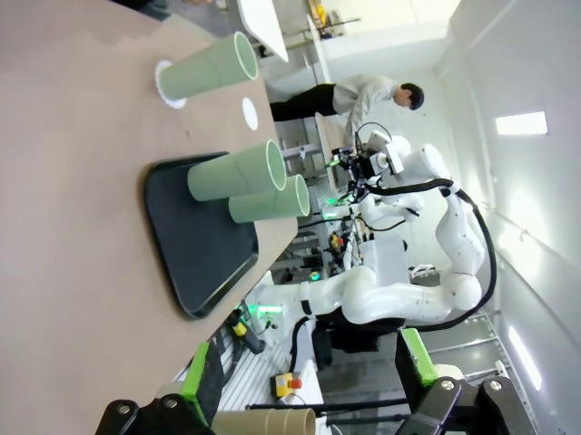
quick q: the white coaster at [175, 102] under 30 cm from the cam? No.
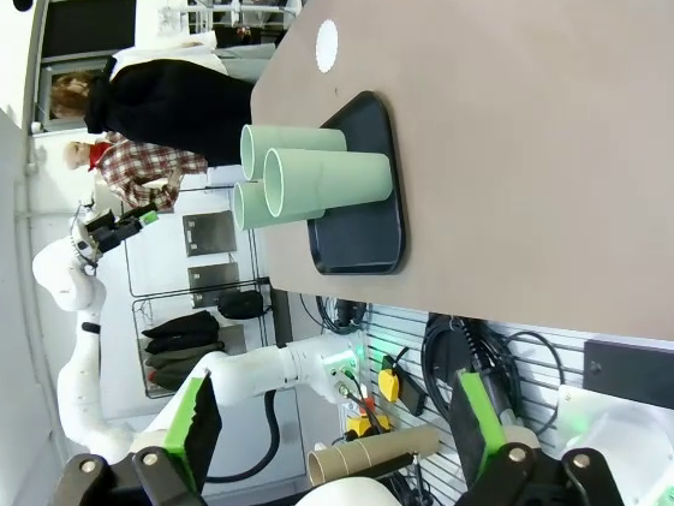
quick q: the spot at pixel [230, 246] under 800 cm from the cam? Yes.
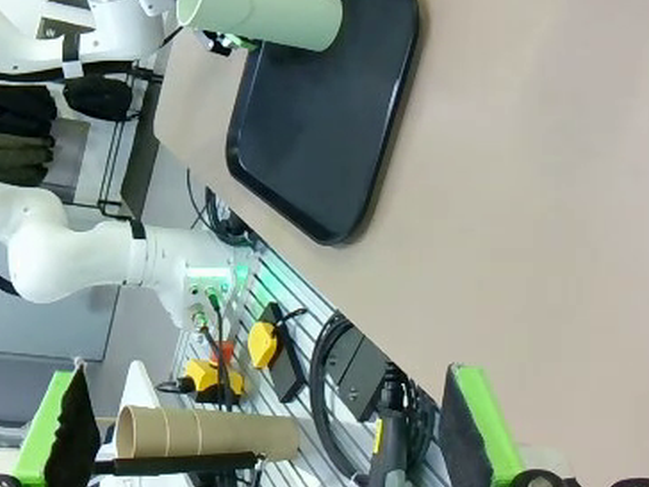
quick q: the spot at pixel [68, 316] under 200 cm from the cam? No.
